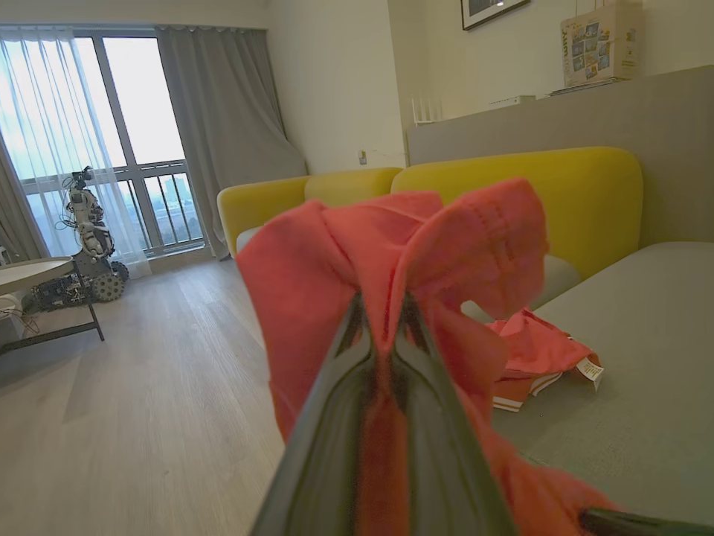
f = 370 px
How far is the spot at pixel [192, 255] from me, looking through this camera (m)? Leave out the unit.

3.44

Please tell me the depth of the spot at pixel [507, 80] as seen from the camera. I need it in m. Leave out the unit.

1.80

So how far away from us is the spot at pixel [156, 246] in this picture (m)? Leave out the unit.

3.45

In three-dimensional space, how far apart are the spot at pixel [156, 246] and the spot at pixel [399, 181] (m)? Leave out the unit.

2.56

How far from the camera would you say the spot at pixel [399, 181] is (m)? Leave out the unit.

1.91

